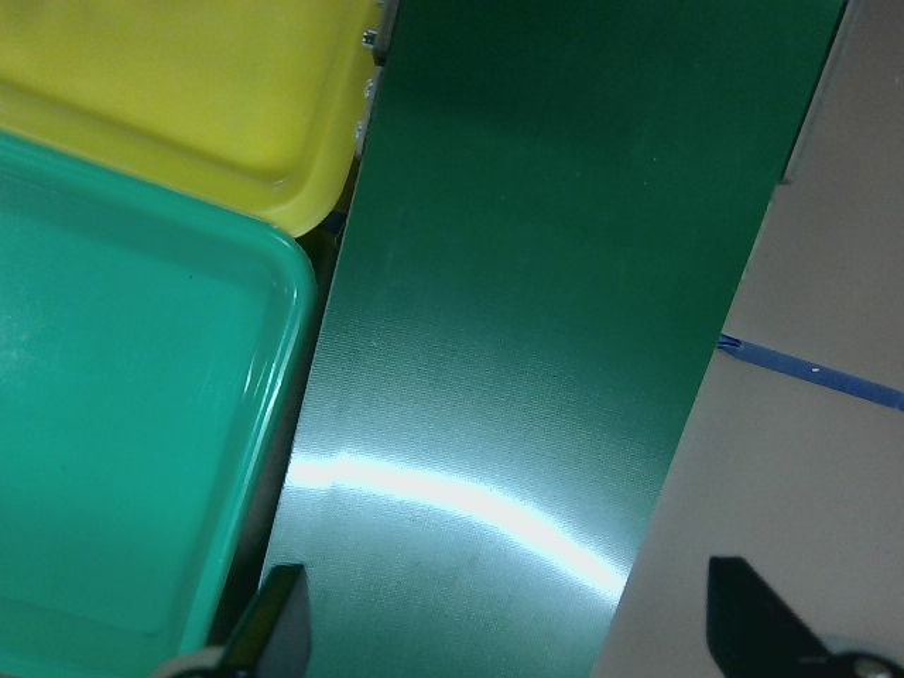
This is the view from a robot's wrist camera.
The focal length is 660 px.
Calculate the tool-frame translation, excluding approach, that aligns the gripper with the green tray seen at (156,307). Report lengths in millimeters.

148 mm to the left and 56 mm up

Ignoring left-right and up-down, how far ahead of the fingers along the gripper's pointing direction is the green tray seen at (156,307)? Report lengths in millimeters.

146 mm

